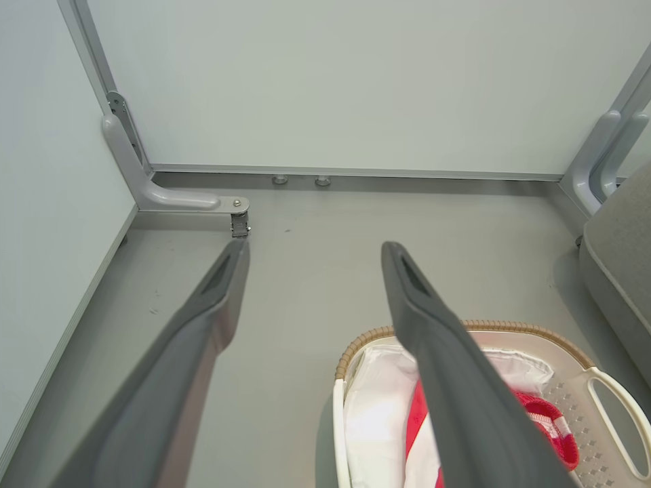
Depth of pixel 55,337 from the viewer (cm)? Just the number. 39.8
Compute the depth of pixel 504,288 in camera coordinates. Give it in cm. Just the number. 62.4
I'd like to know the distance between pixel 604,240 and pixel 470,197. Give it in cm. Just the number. 31.0
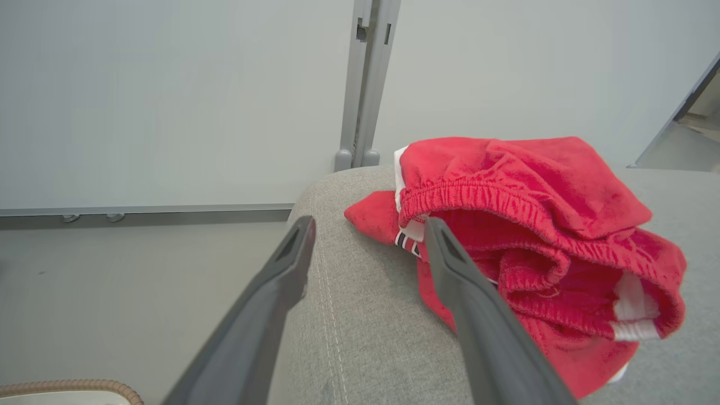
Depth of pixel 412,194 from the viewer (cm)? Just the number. 17.0
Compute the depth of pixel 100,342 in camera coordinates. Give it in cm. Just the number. 46.1
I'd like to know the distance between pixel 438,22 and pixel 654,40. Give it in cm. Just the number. 58.4
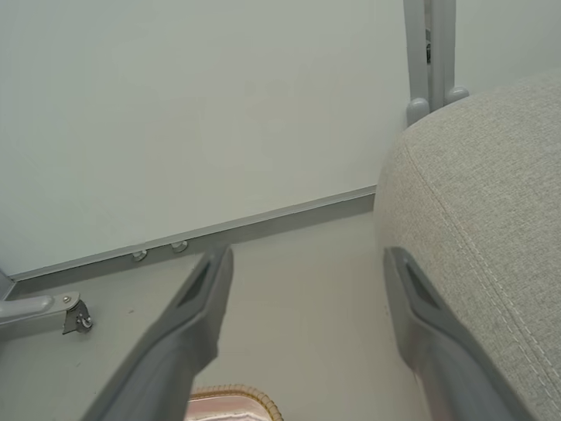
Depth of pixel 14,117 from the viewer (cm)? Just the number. 64.9
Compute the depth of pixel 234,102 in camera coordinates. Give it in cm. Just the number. 64.9
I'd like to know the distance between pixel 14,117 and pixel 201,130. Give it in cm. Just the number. 31.2
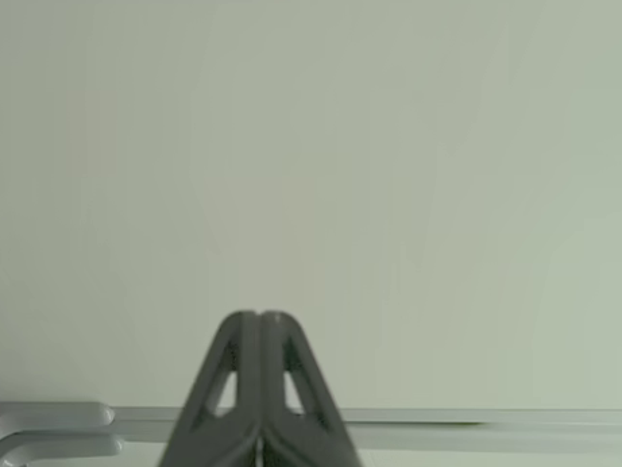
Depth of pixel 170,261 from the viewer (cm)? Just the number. 68.5
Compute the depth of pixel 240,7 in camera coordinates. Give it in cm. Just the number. 54.3
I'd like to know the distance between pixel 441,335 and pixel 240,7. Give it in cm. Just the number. 41.0
